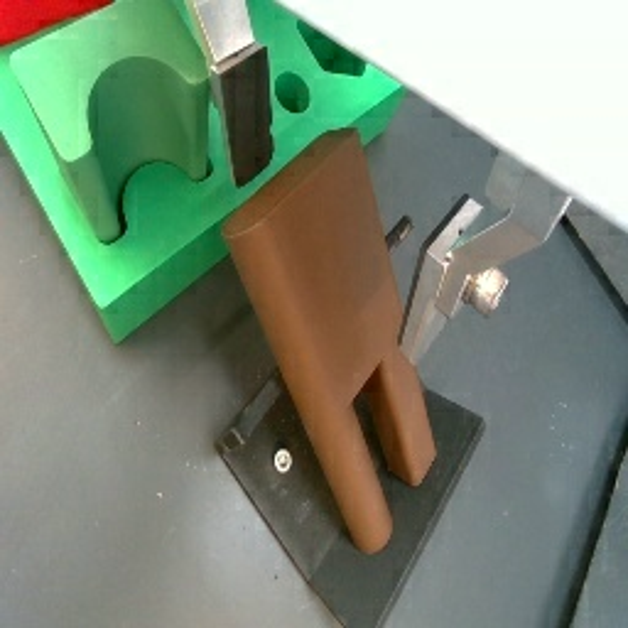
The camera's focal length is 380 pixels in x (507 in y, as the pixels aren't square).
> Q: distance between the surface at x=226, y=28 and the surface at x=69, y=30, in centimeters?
Approximately 5.9 cm.
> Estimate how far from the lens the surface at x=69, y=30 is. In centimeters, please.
The camera is 13.9 cm from the surface at x=69, y=30.
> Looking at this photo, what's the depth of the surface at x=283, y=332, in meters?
0.145 m, roughly.
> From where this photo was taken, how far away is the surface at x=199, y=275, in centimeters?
The depth is 23.0 cm.
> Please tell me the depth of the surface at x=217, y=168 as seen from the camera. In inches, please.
It's roughly 7.8 in from the lens.
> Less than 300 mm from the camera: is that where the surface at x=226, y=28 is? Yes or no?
yes
